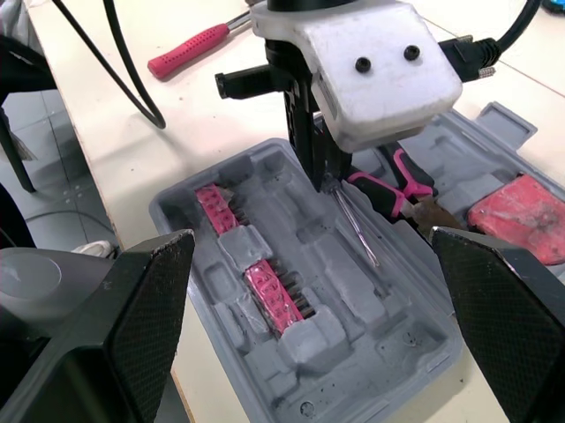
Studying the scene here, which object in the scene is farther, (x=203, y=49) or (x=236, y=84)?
(x=203, y=49)

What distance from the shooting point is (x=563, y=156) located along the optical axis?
0.263 metres

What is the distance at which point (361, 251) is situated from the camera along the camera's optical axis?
0.732 ft

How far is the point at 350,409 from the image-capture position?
0.572ft

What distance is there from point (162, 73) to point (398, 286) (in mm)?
319

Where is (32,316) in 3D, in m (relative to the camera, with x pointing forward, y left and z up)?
(0.299, 0.224, -0.093)

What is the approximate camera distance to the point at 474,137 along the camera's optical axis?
10.46 inches

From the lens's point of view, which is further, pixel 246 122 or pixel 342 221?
pixel 246 122

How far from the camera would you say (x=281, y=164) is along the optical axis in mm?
273

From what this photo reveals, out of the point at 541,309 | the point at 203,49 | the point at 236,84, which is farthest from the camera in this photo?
the point at 203,49

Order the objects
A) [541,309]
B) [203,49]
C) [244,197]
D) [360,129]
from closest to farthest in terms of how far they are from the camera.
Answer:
1. [541,309]
2. [360,129]
3. [244,197]
4. [203,49]

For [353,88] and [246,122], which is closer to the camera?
[353,88]

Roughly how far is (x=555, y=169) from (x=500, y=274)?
251mm

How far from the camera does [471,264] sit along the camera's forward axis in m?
0.082

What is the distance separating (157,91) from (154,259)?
13.19 inches

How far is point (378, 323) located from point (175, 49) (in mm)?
346

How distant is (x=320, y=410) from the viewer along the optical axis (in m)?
0.177

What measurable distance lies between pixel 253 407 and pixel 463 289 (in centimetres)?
13.9

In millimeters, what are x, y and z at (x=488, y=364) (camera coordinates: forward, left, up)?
(76, -46, -34)

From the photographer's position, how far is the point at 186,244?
0.096 meters

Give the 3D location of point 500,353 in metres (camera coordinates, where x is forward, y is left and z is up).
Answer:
(0.072, -0.046, -0.030)

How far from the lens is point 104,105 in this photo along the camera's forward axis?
355 millimetres

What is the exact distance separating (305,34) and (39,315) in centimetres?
33.2
